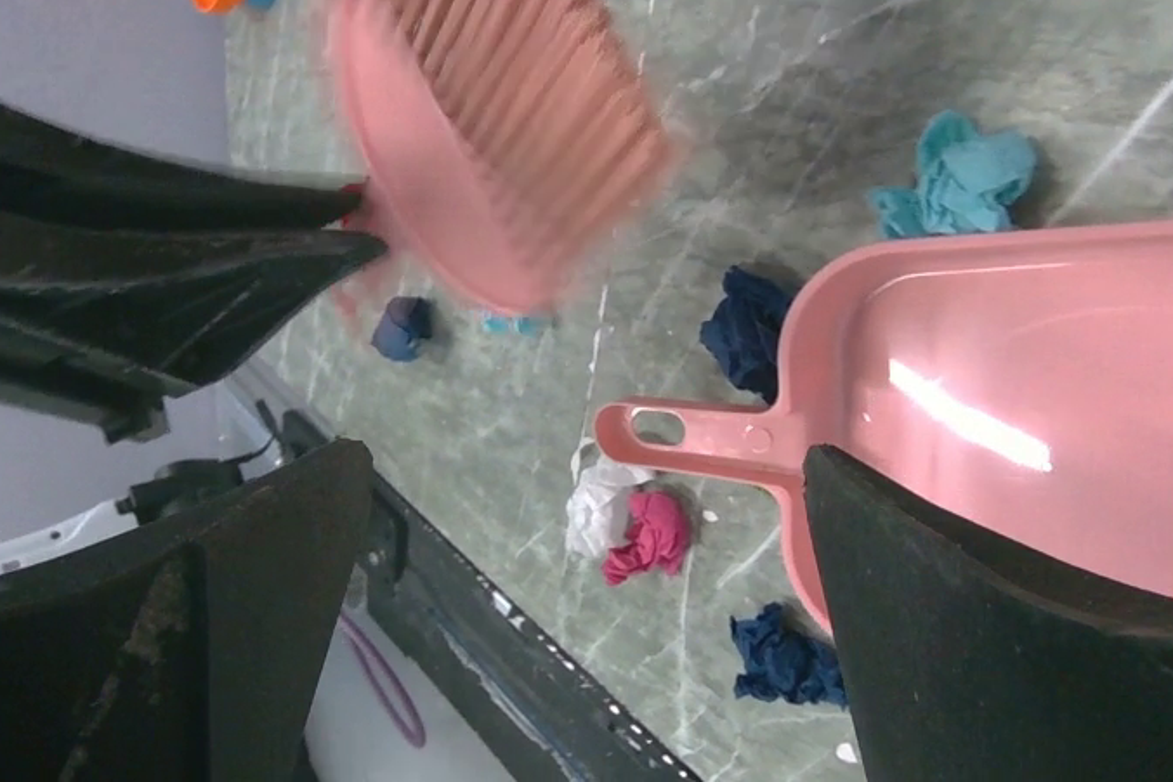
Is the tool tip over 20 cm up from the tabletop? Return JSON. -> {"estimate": false}
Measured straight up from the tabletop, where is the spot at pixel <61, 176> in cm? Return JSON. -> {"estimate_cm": 20.8}
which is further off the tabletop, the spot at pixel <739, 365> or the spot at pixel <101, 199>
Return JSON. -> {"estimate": "spot at pixel <101, 199>"}
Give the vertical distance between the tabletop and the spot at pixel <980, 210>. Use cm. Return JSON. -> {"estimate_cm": 2.4}
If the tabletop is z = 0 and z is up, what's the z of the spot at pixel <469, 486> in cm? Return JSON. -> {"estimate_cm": 0.0}
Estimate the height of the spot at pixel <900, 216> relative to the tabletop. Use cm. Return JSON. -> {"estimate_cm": 2.3}
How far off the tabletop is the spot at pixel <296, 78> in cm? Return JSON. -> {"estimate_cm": 0.0}
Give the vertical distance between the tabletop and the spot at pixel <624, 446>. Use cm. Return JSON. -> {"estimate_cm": 4.3}
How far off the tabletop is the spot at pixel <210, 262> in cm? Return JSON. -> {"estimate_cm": 17.6}
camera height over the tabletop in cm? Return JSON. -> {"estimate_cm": 24.5}
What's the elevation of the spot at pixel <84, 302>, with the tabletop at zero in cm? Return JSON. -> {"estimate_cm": 20.6}
